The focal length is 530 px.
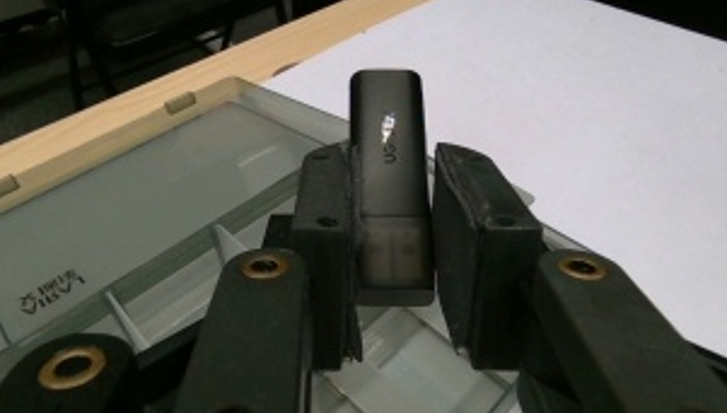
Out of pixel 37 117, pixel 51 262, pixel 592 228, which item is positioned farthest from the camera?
pixel 37 117

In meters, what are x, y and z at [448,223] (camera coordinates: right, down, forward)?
(0.015, 0.003, 0.092)

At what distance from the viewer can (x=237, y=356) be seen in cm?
5.8

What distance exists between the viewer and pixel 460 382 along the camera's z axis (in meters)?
0.211

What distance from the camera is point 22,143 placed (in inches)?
13.95

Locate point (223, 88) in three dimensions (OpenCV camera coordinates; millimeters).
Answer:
(-94, -80, 348)

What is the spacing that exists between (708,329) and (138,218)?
0.900ft

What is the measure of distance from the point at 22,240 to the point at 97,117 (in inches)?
5.75

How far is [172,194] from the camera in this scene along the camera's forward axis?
0.932ft

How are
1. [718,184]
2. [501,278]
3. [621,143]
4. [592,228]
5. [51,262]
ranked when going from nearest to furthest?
[501,278] → [51,262] → [592,228] → [718,184] → [621,143]

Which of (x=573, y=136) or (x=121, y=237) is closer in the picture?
(x=121, y=237)

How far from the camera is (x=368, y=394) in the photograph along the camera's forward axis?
0.186m

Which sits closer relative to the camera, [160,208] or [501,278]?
[501,278]

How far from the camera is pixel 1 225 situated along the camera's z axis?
0.875ft

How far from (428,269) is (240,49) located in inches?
15.67

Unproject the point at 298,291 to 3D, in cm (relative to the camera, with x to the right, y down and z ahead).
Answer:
(-0.8, 1.1, 6.8)

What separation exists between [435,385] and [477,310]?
139mm

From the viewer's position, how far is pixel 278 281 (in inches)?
2.75

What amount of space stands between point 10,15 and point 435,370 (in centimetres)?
151.0

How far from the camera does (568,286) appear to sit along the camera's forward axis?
7.0 centimetres

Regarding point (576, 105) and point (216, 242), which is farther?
point (576, 105)

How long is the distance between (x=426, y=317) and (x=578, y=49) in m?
0.284

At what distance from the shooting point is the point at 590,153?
12.40 inches
